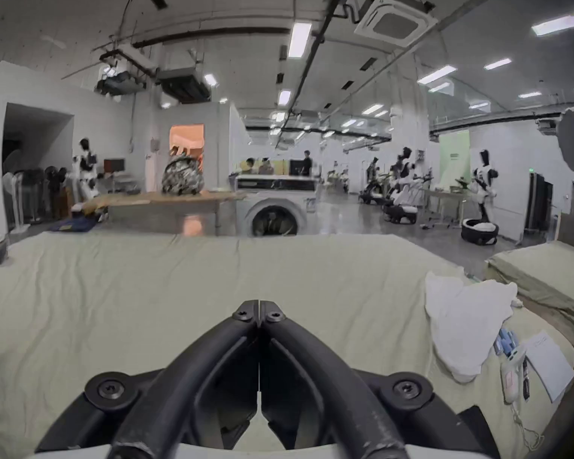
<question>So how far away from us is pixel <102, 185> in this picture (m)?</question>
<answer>Roughly 4.05 meters.</answer>
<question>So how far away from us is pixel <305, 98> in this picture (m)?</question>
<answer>Roughly 7.86 meters.</answer>
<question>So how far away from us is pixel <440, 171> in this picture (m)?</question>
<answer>Roughly 4.29 meters.</answer>
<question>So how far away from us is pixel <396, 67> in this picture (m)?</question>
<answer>Roughly 4.97 meters.</answer>
